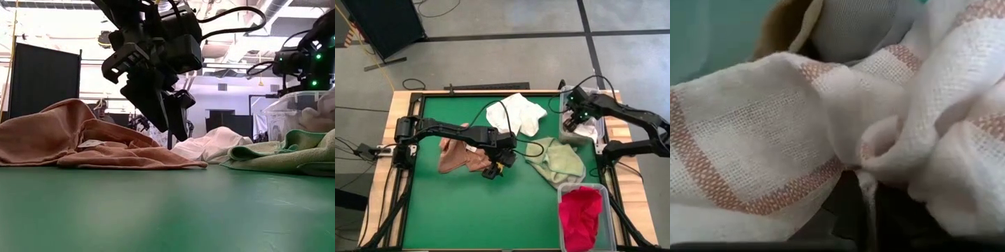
(1) The point at (x=684, y=150) is how far from the point at (x=725, y=97), in cm?
Solution: Around 2.3 centimeters
(2) Which is nearer to us in this shot, the point at (x=972, y=167) or the point at (x=682, y=210)?
Solution: The point at (x=972, y=167)
(3) Distance of the point at (x=972, y=167) relative to the point at (x=886, y=211), in cm?
Solution: Around 2.5 centimeters
(4) Camera-to-point at (x=871, y=247) range, in cm?
Solution: Around 8.6 centimeters
(5) Which sits in front relative to the camera, the point at (x=886, y=211) or the point at (x=684, y=150)?
Solution: The point at (x=886, y=211)
(6) How far is the point at (x=677, y=66) from where the picture was taken, in cm?
Solution: Around 14.6 centimeters
(7) What's the range from the camera to the point at (x=725, y=97), in cm?
Solution: Around 9.5 centimeters
(8) Based on this photo, what's the distance between the point at (x=682, y=210) and the point at (x=677, y=66), in cm?
Solution: Around 8.9 centimeters
